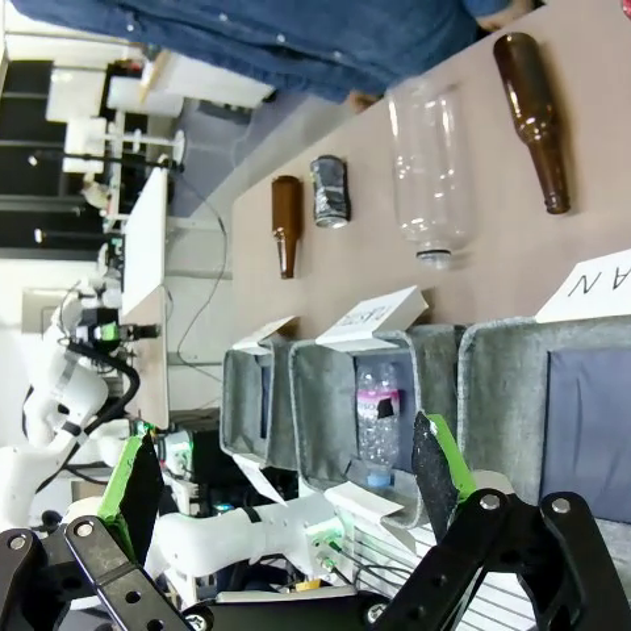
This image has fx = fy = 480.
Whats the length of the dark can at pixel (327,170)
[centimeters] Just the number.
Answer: 11.9
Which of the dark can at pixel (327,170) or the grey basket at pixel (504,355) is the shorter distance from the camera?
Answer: grey basket
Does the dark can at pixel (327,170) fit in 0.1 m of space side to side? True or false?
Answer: True
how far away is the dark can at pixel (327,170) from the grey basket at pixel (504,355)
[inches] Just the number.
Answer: 17.4
